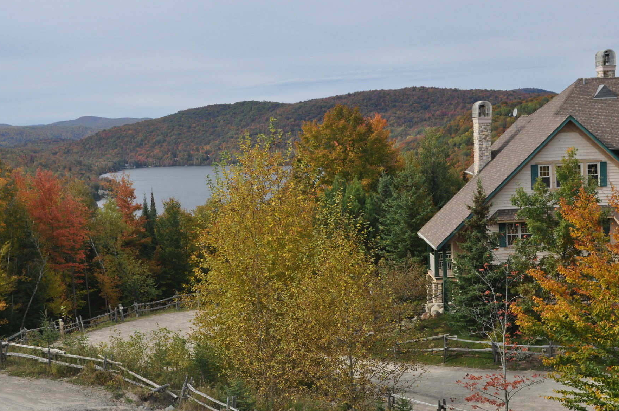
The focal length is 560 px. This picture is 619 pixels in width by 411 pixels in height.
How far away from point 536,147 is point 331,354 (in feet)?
58.4

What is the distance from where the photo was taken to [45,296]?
42407 millimetres

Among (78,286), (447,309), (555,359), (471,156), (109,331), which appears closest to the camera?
(555,359)

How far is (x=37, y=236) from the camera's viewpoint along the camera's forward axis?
42.8 metres

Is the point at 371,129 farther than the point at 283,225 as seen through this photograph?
Yes

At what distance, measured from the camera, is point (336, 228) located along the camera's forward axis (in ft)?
87.2

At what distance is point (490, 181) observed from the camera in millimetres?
29393

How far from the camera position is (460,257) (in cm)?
2523

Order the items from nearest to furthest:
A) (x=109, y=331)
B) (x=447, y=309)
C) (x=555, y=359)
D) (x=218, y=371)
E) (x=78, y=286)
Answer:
(x=555, y=359)
(x=218, y=371)
(x=447, y=309)
(x=109, y=331)
(x=78, y=286)

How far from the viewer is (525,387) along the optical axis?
2013 cm

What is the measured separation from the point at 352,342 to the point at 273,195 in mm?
9300

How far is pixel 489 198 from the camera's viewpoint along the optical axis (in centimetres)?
2793

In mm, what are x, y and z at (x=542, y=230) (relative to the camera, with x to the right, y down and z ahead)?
(8788, 959, 21298)

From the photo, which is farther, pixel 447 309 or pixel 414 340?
pixel 447 309

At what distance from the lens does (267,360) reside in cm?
1620

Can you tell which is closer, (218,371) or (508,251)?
(218,371)

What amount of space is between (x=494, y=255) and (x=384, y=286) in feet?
24.0

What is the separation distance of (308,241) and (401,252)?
1474 centimetres

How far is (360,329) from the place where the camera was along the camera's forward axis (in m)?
14.4

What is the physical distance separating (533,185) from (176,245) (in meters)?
40.2

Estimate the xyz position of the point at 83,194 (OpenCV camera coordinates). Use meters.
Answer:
(-29.04, -1.45, 71.17)

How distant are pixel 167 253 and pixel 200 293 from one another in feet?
121

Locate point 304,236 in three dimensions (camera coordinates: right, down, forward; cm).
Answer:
(-18, 118, 2099)
